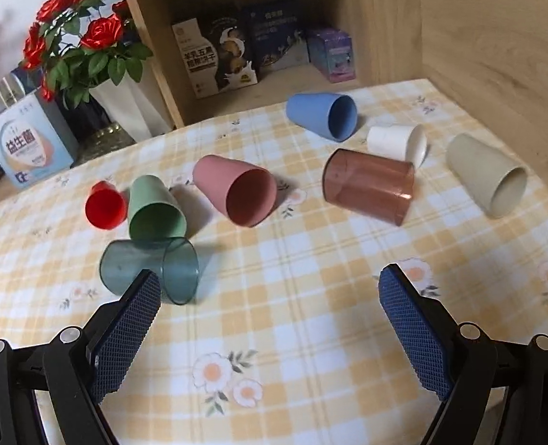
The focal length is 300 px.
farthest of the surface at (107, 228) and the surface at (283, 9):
the surface at (283, 9)
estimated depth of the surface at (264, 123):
52 cm
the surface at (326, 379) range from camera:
22 cm
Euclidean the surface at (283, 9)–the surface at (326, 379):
82 cm
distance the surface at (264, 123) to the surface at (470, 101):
39 cm
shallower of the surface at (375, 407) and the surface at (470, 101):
the surface at (375, 407)
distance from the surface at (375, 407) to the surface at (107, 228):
42 cm
